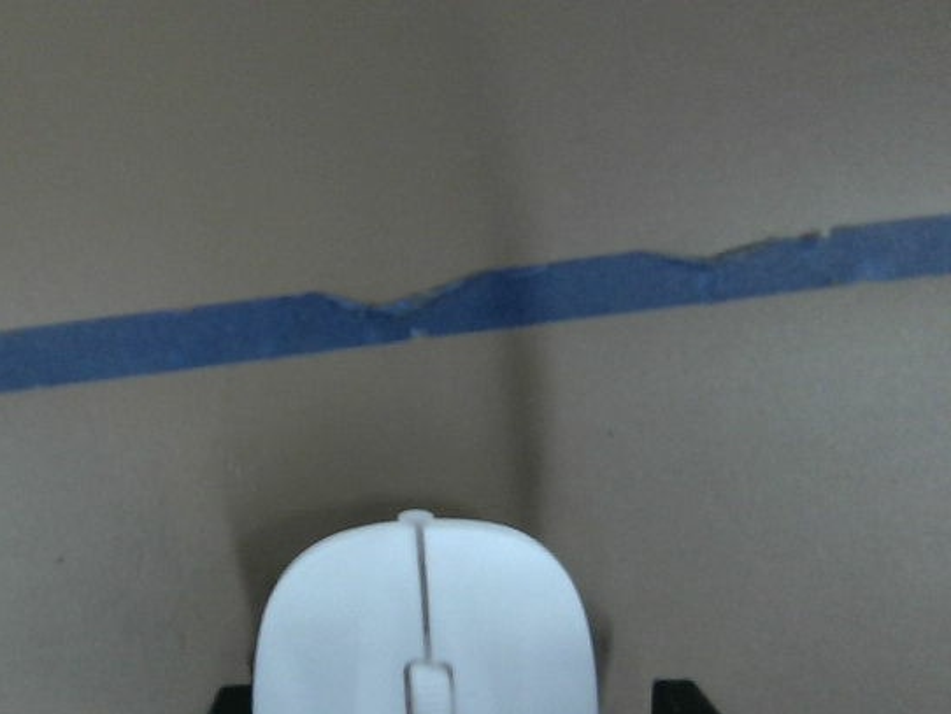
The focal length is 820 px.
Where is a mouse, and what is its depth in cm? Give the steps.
Location: (427, 665)
Opposite edges: (253, 676), (595, 676)
Span in pixels = 595 - 253 = 342 px
Physical span: about 5.7 cm
Distance from the camera = focal length * physical span / span in pixels = 820 * 5.7 / 342 = 13.7 cm
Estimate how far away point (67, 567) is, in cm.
14.3
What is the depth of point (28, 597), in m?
0.144
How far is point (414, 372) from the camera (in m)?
0.139
